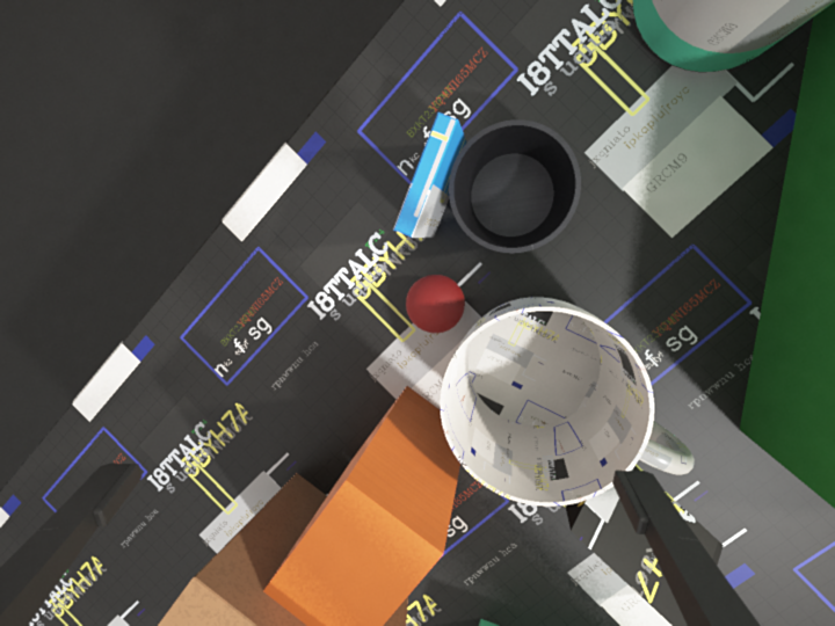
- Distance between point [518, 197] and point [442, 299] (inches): 3
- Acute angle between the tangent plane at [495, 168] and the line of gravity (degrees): 90
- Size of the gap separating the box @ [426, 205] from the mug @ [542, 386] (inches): 2
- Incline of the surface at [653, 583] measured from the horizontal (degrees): 44
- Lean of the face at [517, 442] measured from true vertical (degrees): 6
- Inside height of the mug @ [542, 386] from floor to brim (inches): 3
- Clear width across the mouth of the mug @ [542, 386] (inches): 3
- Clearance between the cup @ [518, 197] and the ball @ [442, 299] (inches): 1
